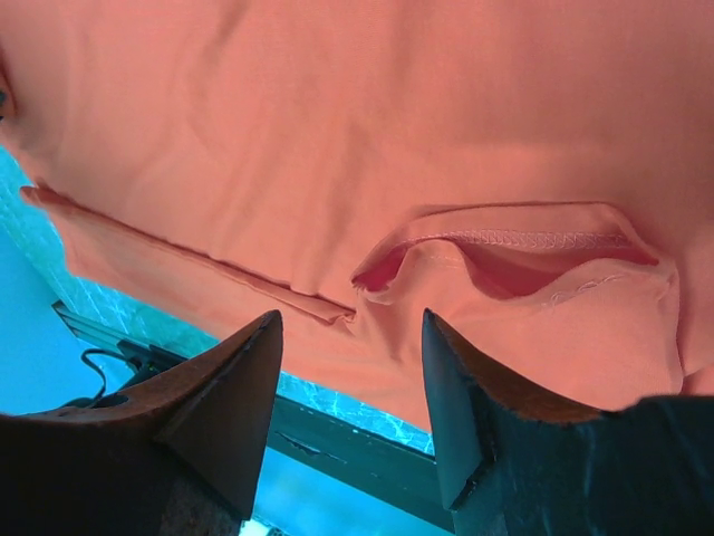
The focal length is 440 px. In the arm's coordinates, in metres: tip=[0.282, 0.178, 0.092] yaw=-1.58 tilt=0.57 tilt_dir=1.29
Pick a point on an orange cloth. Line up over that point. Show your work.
Orange cloth: pixel (350, 166)
Going straight down, the gripper lands at: (445, 209)
Offset right in the picture ~ -0.051 m
Offset up in the picture ~ 0.007 m
Picture right, in the arm's axes = (cos(yaw), sin(yaw)) = (cos(-1.58), sin(-1.58)) = (-0.009, -1.000)
Picture up, in the arm's axes = (-sin(yaw), cos(yaw)) = (1.000, -0.009)
Move = offset right * picture right + offset up * picture up = -0.051 * (-0.009, -1.000) + 0.007 * (1.000, -0.009) = (0.007, 0.051) m
Goal = tip + move = (0.282, 0.178) + (0.007, 0.051) = (0.289, 0.229) m
Length of the move = sqrt(0.007**2 + 0.051**2) = 0.051 m
Already lined up (within 0.02 m)? 0.051 >= 0.02, so no
